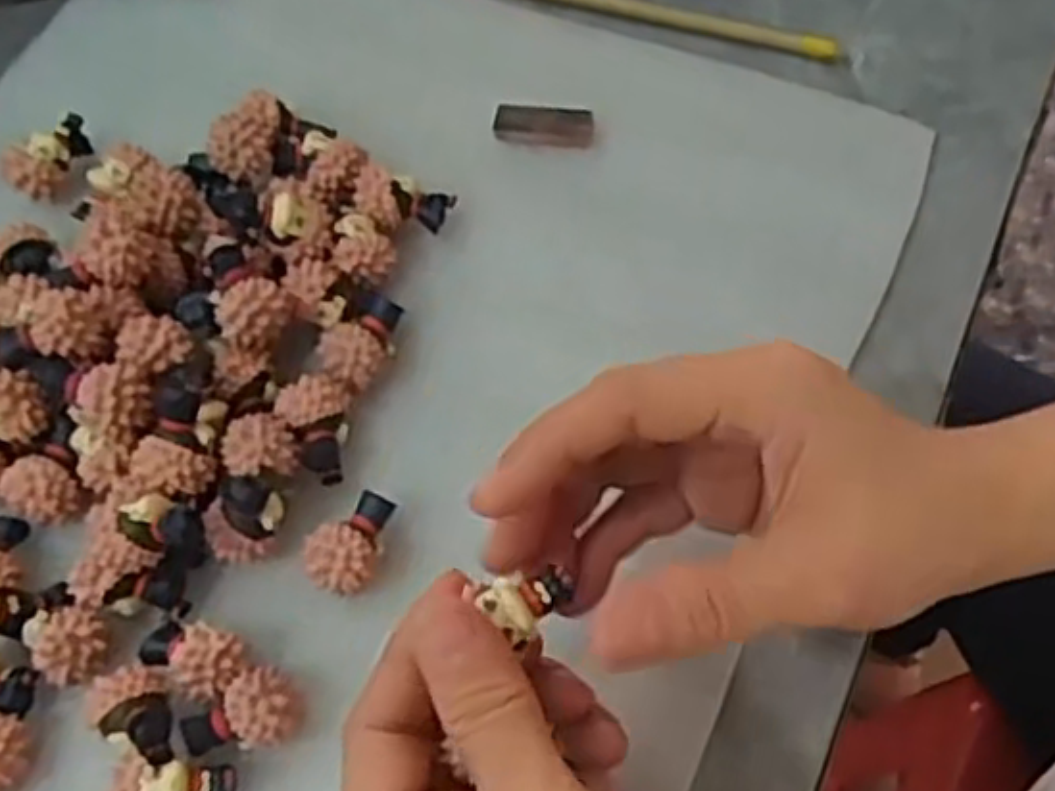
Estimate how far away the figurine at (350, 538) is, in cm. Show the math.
Edges: (367, 489), (332, 593)
Actual size: about 3.1 cm
Size in pixels = sqrt((367 - 332)^2 + (593 - 489)^2) = 110 px
Focal length: about 1140 px
Distance = focal length * actual size / size in pixels = 1140 * 3.1 / 110 = 32.1 cm
